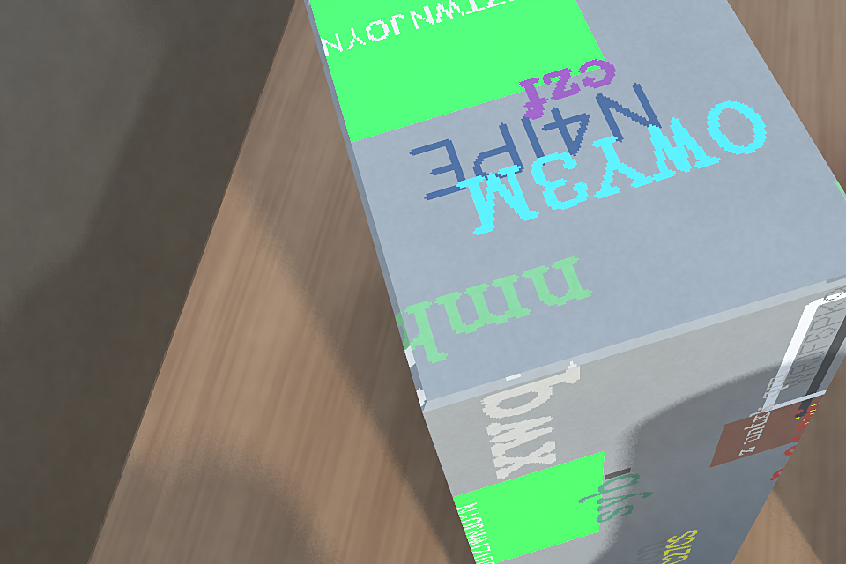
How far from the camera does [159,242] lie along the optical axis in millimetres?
639

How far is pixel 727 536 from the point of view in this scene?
19.8 centimetres

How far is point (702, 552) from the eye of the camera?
0.670 feet

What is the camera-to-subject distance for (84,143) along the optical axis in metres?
0.543

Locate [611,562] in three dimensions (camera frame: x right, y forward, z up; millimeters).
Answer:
(36, 191, -54)

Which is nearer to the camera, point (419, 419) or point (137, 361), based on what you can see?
point (419, 419)

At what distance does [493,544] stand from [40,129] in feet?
1.375

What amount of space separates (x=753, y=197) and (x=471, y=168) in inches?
1.33

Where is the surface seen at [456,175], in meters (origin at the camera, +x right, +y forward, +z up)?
(0.004, 0.122, 0.013)

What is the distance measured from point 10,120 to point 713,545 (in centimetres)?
40.3

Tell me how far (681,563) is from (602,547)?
0.125 feet

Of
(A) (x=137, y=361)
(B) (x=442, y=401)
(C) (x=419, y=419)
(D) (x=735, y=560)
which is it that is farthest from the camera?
(A) (x=137, y=361)

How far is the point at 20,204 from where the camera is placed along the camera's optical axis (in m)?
0.495

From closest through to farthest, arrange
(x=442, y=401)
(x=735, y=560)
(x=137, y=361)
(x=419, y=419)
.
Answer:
(x=442, y=401) → (x=735, y=560) → (x=419, y=419) → (x=137, y=361)

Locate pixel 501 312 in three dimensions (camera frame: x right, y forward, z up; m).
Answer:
(0.009, 0.112, -0.003)

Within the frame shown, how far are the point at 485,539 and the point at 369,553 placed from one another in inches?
7.43

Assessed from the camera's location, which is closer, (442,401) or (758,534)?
(442,401)

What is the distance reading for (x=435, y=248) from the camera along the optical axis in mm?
117

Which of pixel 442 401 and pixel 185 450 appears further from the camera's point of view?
pixel 185 450

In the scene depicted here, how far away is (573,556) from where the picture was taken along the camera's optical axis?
0.587ft

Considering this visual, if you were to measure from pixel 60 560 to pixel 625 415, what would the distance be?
20.57 inches

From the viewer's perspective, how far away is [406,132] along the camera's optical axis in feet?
0.415

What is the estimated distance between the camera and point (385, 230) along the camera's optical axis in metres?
0.120
